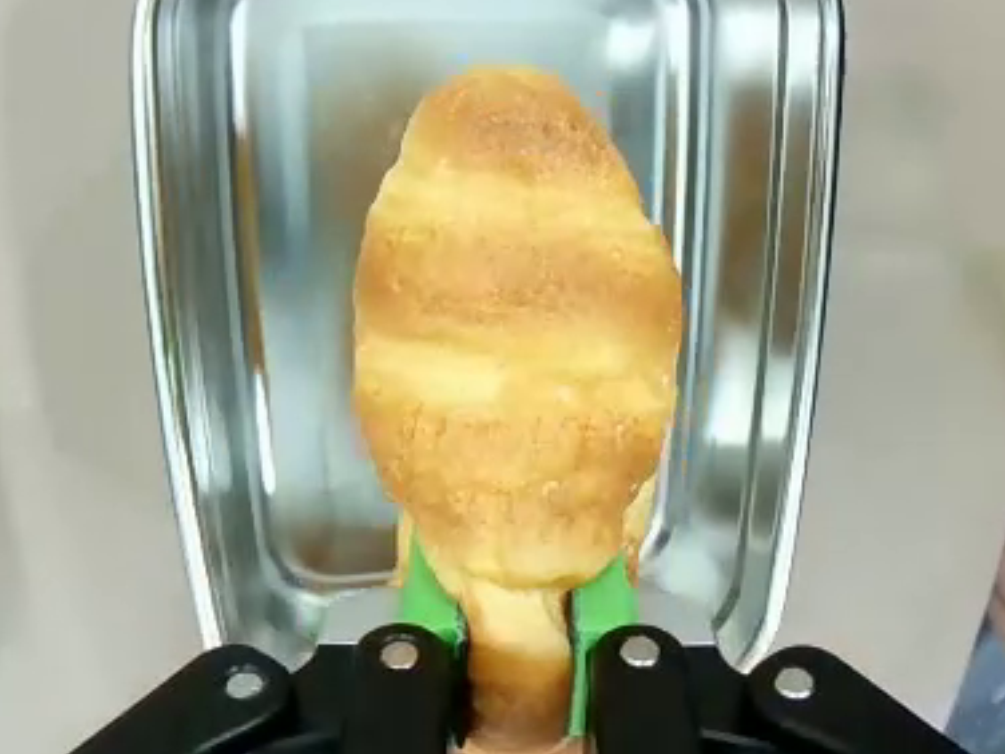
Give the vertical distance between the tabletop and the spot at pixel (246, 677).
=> Approx. 13.2 centimetres
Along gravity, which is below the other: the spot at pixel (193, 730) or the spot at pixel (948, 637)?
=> The spot at pixel (948, 637)
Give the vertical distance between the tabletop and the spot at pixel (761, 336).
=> Approx. 4.0 centimetres
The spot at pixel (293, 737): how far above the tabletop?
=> Approx. 13.9 centimetres
